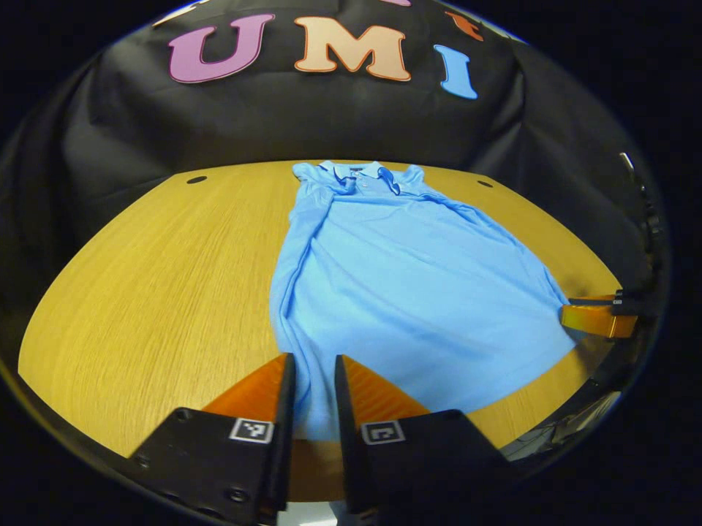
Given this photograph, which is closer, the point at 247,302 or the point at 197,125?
the point at 247,302

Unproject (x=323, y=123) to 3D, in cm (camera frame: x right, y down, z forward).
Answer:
(-6.0, -43.8, 53.5)

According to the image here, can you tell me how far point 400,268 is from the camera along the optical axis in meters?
0.234

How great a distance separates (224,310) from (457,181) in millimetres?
644

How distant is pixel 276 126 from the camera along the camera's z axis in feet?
1.668

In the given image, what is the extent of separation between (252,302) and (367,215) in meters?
0.206

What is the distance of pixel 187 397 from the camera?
102mm

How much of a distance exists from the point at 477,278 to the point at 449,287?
4.7cm

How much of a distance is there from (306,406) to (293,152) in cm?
66.2

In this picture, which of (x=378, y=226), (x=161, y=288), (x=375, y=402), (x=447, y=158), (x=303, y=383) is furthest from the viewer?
(x=447, y=158)

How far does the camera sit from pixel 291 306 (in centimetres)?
18.4

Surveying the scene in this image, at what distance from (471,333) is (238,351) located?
0.611 feet

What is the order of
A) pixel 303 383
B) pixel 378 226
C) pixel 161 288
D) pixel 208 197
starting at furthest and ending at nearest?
pixel 208 197
pixel 378 226
pixel 161 288
pixel 303 383

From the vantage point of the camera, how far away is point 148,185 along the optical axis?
471mm

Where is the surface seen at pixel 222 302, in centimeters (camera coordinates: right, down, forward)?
(-10.9, 3.9, 17.7)

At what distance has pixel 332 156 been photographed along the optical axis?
61.8 centimetres

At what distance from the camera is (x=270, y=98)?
440 mm

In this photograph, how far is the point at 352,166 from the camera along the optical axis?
0.538 metres

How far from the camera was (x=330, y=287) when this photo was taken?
0.671 feet

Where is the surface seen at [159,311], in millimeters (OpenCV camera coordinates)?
(-171, 50, 154)

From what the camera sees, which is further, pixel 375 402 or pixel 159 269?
pixel 159 269

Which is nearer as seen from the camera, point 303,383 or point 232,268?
point 303,383

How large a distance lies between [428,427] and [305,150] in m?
0.693
